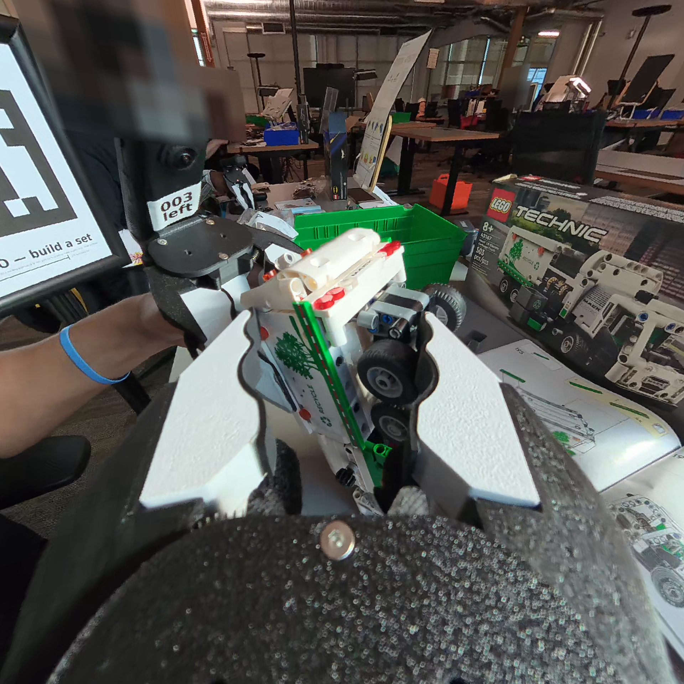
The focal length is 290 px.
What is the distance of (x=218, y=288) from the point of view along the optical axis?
20.2 centimetres

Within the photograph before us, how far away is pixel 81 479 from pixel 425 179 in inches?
210.01

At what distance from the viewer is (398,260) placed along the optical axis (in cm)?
15.7

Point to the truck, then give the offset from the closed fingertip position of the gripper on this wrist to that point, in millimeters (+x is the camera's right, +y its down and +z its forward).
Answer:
(325,388), offset (-8, 40, -3)

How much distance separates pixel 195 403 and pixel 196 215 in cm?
19.5

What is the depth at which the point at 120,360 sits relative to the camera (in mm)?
269

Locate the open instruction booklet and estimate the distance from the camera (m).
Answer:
[573,425], 0.305 m

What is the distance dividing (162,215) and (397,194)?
4.558m

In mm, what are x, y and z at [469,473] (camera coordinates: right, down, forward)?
(28, 29, 64)

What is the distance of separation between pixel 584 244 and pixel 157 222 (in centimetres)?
43.4

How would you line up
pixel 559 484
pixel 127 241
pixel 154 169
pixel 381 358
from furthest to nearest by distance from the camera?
pixel 127 241, pixel 154 169, pixel 381 358, pixel 559 484

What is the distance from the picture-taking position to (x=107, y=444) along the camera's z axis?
1153mm

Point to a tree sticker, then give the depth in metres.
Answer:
(296, 351), 0.147 metres

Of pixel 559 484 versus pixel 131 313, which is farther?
pixel 131 313

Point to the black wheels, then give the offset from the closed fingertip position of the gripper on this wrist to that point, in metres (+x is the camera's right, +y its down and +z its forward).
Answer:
(388,370), offset (0.021, 0.027, -0.030)

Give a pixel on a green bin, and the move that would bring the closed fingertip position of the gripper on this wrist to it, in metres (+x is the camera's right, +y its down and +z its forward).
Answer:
(431,246), offset (0.156, -0.151, 0.345)

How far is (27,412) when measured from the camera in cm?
26.9

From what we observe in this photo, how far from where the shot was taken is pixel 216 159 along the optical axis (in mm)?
2411

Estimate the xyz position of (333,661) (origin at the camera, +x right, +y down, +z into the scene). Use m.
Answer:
(-0.001, 0.042, 0.038)

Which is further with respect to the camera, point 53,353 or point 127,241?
point 127,241

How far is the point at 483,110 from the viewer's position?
4.960m

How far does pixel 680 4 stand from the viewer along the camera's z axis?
4.341 metres
